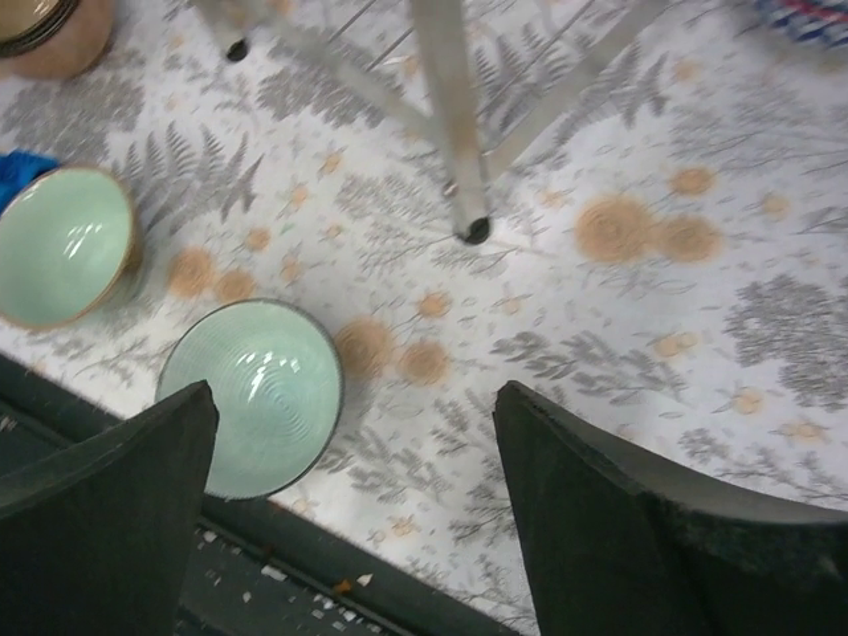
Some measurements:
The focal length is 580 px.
distance, fingertips to the pale green bowl seen at (64, 241) (inches) = 14.1
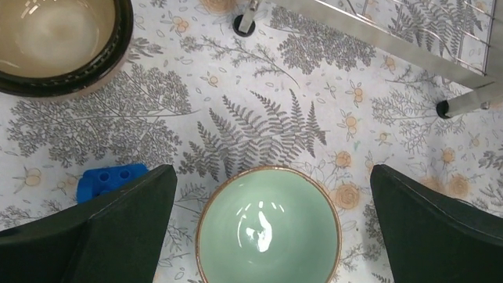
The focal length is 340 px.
distance, fingertips to the pale green bowl seen at (267, 237) (inches) = 7.5
